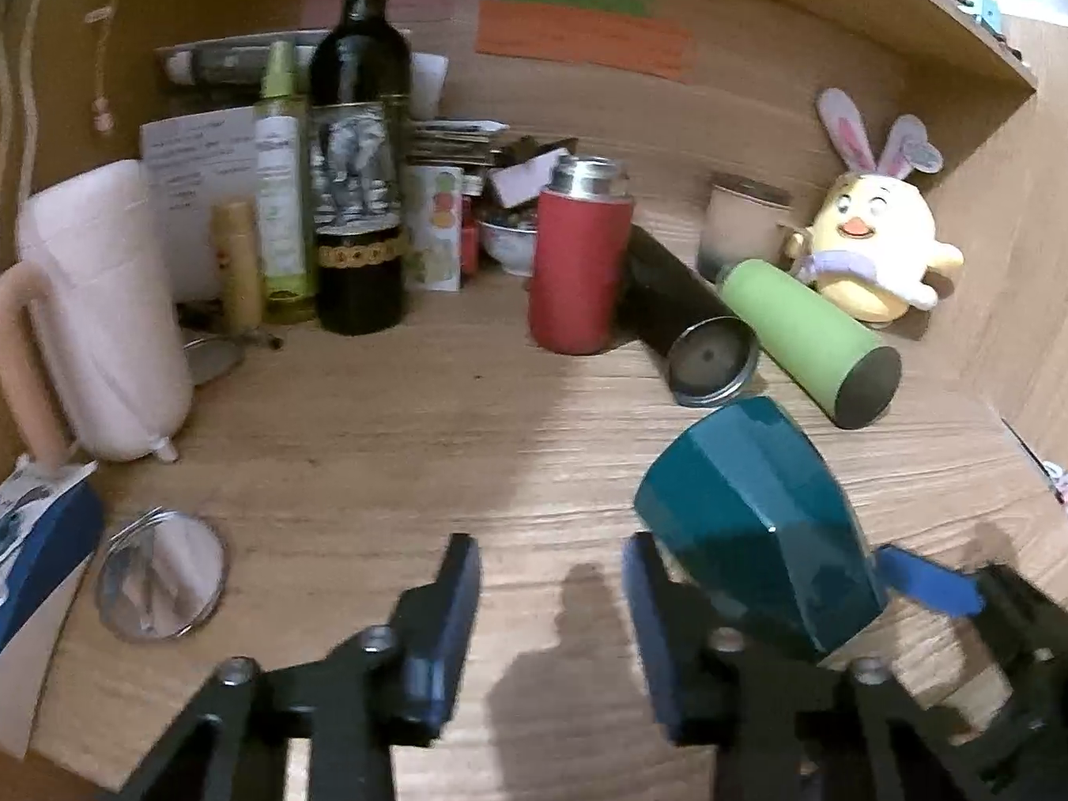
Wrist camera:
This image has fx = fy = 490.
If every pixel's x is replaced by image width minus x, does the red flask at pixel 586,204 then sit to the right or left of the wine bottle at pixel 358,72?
left

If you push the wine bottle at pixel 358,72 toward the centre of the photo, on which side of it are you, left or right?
left

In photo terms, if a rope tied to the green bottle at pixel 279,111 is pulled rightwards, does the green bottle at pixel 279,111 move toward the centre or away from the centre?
toward the centre

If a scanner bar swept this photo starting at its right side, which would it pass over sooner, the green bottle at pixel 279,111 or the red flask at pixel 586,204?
the red flask

